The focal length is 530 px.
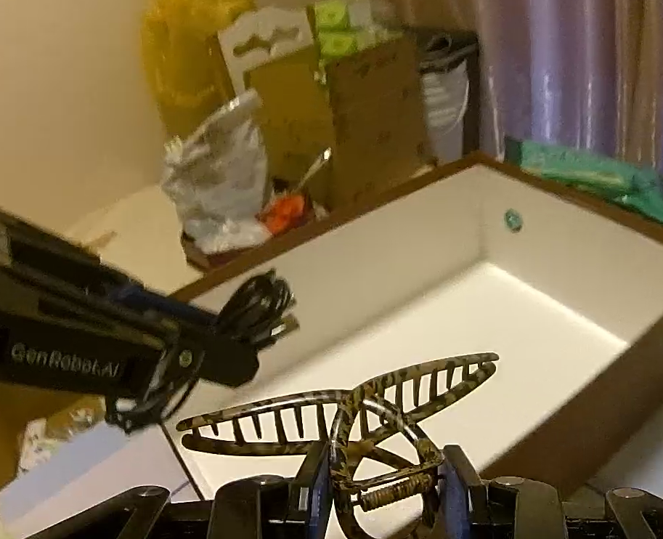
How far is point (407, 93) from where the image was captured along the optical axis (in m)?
1.339

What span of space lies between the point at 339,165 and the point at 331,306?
818 mm

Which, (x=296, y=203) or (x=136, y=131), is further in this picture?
(x=136, y=131)

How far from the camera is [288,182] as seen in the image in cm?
131.0

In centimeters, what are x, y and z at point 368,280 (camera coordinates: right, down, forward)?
(3.1, 1.0, 46.2)

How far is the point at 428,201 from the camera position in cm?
46.3

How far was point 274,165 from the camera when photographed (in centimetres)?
132.7

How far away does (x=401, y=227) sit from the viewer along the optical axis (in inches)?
18.05

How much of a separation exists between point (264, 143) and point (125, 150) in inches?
24.99

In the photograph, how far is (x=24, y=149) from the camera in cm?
138.4

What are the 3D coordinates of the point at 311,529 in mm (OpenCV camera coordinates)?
(-4, 47, 90)

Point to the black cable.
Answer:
(257, 303)

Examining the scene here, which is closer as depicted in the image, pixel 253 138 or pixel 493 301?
pixel 493 301

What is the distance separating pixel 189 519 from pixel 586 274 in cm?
40.9

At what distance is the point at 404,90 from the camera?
132.4 cm

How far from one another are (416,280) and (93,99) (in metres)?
1.358

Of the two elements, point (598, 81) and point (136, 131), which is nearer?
point (598, 81)

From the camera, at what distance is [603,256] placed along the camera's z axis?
15.51 inches
